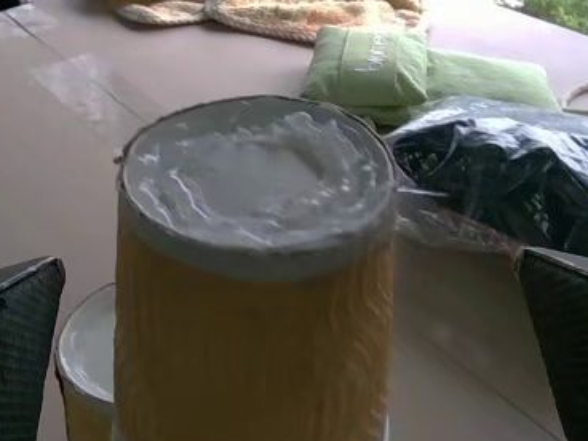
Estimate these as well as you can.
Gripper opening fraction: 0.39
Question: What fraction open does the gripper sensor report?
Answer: 0.39

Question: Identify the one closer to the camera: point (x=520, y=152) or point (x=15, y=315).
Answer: Point (x=15, y=315) is nearer the lens.

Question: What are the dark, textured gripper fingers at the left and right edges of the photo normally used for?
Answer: grasping objects

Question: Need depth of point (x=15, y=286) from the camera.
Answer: That's 8.2 centimetres.

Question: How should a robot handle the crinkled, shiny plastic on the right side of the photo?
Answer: Pinch it gently and lift slowly so it doesn't tear or snag.

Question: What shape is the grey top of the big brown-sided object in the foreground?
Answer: round

